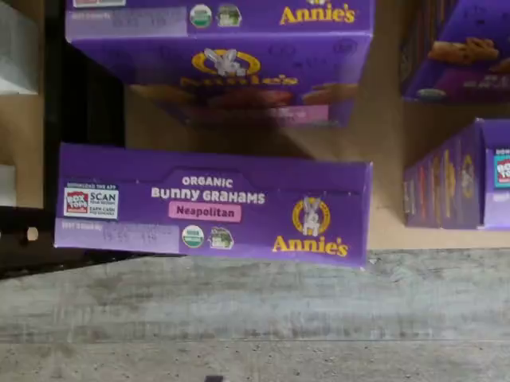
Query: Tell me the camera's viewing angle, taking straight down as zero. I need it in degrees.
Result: 11°
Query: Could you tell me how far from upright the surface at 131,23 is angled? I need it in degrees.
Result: 83°
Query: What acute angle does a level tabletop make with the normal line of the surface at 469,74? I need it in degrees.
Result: 0°
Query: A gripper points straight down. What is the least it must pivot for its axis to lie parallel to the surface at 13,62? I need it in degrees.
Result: 2°
